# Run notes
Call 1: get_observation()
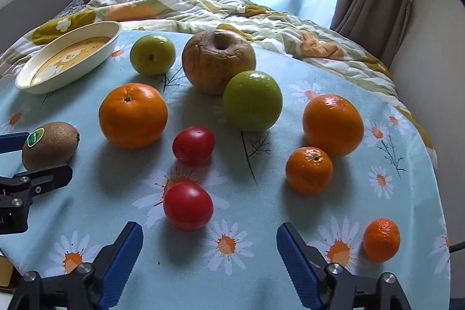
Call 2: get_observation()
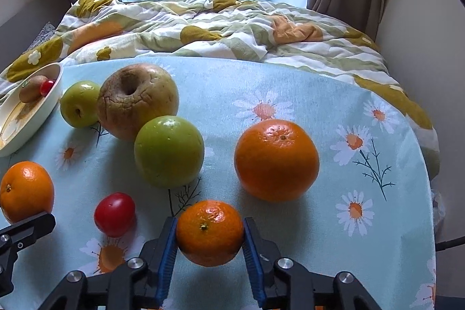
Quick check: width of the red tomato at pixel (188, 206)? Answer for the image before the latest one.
About 3.3 centimeters.
